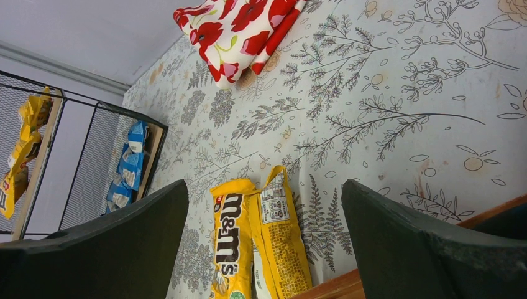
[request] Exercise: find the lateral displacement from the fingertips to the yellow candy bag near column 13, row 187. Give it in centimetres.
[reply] 36.7 centimetres left.
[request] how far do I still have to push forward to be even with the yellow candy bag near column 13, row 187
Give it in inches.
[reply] 5.0 inches.
